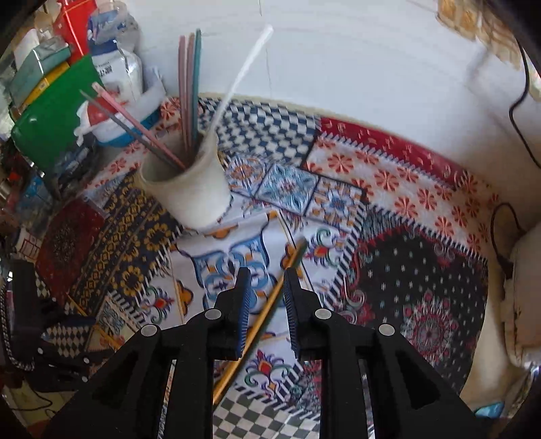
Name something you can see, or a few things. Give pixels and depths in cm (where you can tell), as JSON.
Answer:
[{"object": "black cable", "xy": [521, 101]}, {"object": "white cup", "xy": [192, 196], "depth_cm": 19.7}, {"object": "green packet", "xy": [54, 124]}]

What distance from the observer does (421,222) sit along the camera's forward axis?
8.79 inches

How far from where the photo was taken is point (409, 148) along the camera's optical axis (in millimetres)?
230

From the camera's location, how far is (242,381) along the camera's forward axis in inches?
6.61

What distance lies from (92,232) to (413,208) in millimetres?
508

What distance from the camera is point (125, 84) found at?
0.24 metres

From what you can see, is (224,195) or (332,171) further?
(332,171)

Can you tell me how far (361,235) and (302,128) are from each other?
19.4cm

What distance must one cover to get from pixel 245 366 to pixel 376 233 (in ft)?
0.69

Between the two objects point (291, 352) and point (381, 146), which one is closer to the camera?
point (291, 352)

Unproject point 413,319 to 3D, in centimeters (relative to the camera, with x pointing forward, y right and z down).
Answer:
(17.3, 16.8, 10.9)

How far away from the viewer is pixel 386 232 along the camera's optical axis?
0.23 metres

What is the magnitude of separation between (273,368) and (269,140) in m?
0.31

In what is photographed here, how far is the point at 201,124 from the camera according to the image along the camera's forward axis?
0.36m

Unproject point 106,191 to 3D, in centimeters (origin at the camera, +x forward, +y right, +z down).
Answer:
(31.3, -30.4, -6.0)

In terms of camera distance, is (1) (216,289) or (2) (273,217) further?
(2) (273,217)

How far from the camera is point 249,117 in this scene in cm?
33.5

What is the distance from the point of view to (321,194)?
0.838 feet
